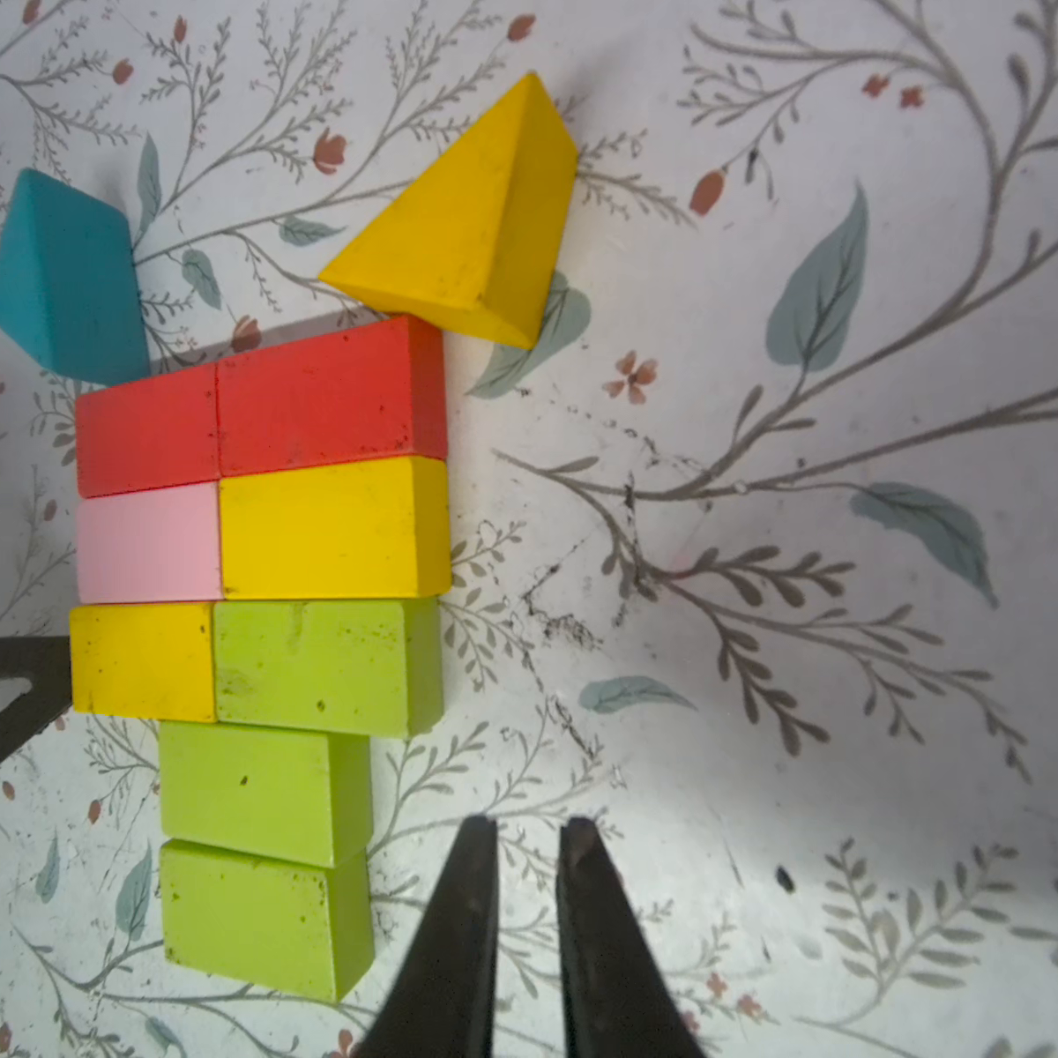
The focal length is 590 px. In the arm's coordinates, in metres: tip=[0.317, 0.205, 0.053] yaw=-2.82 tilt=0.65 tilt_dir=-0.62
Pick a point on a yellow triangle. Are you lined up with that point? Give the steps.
Yellow triangle: at (467, 219)
Where the gripper would land if lowered vertically: (603, 776)
Offset right in the image ≈ -0.016 m
Offset up in the image ≈ 0.103 m
Image right, in the arm's axes = (cos(yaw), sin(yaw)) = (cos(-2.82), sin(-2.82)) = (-0.949, -0.316)
Image up, in the arm's axes = (-sin(yaw), cos(yaw)) = (0.316, -0.949)
Move = offset right * image right + offset up * image up = -0.016 * (-0.949, -0.316) + 0.103 * (0.316, -0.949) = (0.048, -0.093) m
Target = tip + move = (0.317, 0.205) + (0.048, -0.093) = (0.365, 0.112) m
Distance to move = sqrt(0.048^2 + (-0.093)^2) = 0.105 m
Lined up (within 0.02 m)? 0.105 >= 0.02, so no
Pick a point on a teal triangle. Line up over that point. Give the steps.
Teal triangle: at (65, 275)
Where the gripper would land if lowered vertically: (603, 776)
Offset right in the image ≈ -0.151 m
Offset up in the image ≈ 0.119 m
Image right, in the arm's axes = (cos(yaw), sin(yaw)) = (cos(-2.82), sin(-2.82)) = (-0.949, -0.316)
Image up, in the arm's axes = (-sin(yaw), cos(yaw)) = (0.316, -0.949)
Move = offset right * image right + offset up * image up = -0.151 * (-0.949, -0.316) + 0.119 * (0.316, -0.949) = (0.181, -0.065) m
Target = tip + move = (0.317, 0.205) + (0.181, -0.065) = (0.498, 0.140) m
Distance to move = sqrt(0.181^2 + (-0.065)^2) = 0.192 m
Lined up before moving (within 0.02 m)? 0.192 >= 0.02, so no
